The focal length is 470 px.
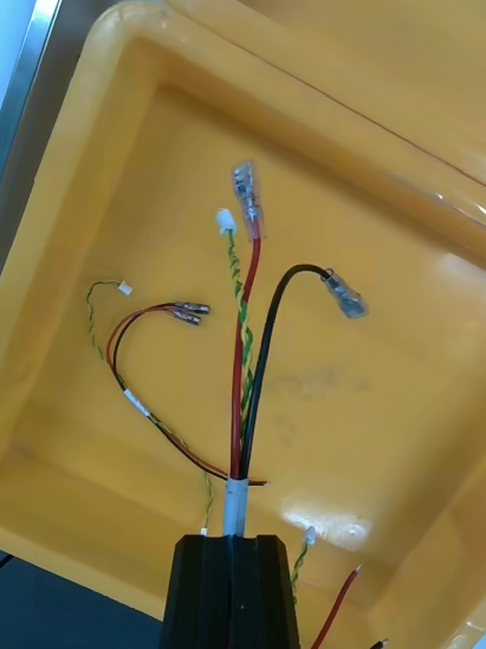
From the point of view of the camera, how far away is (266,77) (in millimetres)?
204

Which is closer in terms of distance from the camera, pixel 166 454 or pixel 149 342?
pixel 149 342

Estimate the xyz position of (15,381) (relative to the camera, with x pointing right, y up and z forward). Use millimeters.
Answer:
(-143, -36, 289)

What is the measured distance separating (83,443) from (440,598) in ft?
0.869

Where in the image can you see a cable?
(244, 394)

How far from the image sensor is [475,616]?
0.287 metres

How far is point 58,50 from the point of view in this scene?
0.862ft

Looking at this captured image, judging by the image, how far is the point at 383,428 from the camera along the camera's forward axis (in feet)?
1.059

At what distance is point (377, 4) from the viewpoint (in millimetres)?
252

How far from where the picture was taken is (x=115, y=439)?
0.328 metres

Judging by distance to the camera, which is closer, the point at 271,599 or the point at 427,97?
the point at 271,599

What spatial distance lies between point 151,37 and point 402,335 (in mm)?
221

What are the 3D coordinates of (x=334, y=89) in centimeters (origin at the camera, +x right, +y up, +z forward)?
(4.0, 10.4, 20.6)

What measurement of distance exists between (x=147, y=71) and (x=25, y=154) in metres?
0.096

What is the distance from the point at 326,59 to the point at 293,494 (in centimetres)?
27.5

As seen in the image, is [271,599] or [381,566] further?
[381,566]

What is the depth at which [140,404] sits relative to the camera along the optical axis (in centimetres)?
31.7

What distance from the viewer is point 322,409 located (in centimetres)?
32.0
